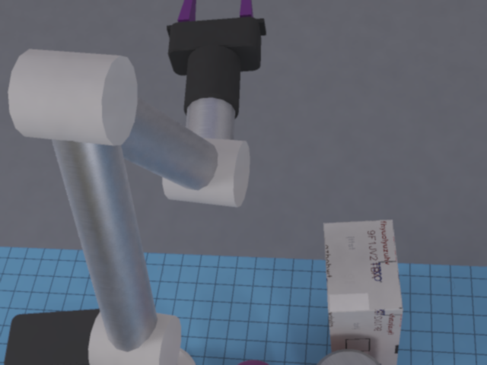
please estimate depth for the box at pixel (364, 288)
About 695 millimeters
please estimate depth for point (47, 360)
About 853 millimeters
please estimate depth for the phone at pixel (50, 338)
About 868 millimeters
